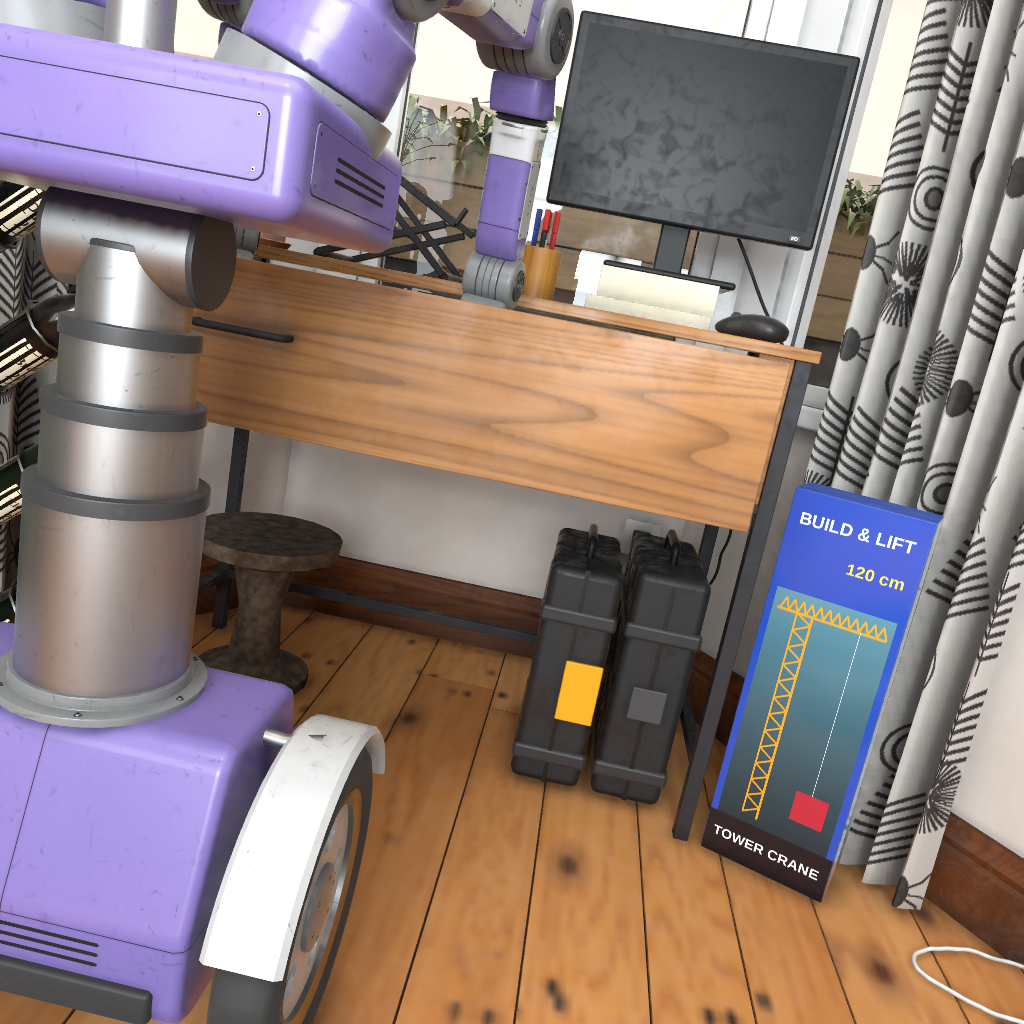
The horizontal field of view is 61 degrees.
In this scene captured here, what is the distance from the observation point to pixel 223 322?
1100 mm

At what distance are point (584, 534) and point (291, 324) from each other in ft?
2.607

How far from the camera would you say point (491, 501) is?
2045mm

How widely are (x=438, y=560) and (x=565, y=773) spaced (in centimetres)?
70.5

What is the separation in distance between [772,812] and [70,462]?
44.78 inches

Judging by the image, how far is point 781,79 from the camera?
1418 millimetres

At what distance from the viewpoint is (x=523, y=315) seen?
1.060 m

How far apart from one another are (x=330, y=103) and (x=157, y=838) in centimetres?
63.1

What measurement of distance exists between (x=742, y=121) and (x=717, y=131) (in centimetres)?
4.2

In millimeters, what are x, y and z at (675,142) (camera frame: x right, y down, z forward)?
(273, -617, 1454)

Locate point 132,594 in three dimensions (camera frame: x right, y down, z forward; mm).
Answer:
(-341, 74, 782)

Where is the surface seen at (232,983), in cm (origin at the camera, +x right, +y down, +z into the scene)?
(-23.6, 39.7, 73.4)

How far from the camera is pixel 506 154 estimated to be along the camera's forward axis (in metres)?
1.086

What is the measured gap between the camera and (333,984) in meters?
1.023

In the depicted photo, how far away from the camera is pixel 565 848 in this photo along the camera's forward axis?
1.372 metres

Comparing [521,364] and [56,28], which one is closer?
[56,28]

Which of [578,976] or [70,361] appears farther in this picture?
[578,976]

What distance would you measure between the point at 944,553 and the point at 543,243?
0.817m

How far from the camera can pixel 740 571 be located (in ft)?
4.454

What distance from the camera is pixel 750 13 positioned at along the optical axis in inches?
69.84

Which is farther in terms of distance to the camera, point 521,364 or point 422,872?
point 422,872

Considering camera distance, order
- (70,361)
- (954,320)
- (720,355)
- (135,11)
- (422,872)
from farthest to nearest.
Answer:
(954,320), (422,872), (720,355), (70,361), (135,11)

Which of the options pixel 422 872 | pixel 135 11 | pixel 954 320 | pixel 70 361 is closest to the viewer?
pixel 135 11
